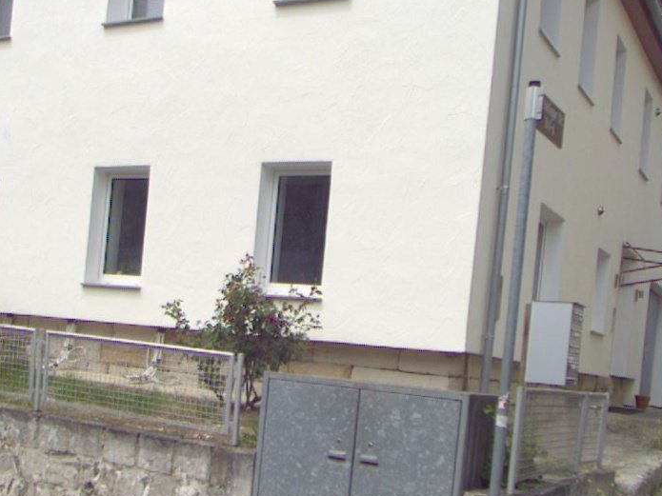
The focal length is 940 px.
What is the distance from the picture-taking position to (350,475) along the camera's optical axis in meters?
5.71

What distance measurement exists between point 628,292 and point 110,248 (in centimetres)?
888

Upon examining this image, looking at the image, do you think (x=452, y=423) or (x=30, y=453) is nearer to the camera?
(x=452, y=423)

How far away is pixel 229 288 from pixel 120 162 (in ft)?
6.76

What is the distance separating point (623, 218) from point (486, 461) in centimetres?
896

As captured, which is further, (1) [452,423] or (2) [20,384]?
(2) [20,384]

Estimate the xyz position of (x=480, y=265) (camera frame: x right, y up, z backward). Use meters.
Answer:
(1.27, -0.16, -8.37)

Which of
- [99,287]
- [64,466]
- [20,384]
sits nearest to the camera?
[64,466]

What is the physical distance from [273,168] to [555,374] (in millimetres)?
3898

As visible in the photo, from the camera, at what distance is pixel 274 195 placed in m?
9.49

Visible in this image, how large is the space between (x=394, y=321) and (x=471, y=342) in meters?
0.73

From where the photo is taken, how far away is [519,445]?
17.9ft

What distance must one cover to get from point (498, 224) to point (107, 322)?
4.32m

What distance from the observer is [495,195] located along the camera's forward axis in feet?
28.3

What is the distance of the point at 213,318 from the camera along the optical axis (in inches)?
369

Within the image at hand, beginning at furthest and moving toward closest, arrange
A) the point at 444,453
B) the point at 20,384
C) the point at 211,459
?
the point at 20,384 → the point at 211,459 → the point at 444,453

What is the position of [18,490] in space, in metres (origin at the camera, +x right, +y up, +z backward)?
(-2.40, -1.78, -6.88)

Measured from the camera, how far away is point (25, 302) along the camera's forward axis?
1053cm

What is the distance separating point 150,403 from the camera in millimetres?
7809

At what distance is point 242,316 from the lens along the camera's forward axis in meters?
7.81

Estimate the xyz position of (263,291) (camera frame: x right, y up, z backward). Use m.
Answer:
(-0.61, -0.38, -8.42)

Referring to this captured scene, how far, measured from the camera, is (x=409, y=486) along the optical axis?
553cm
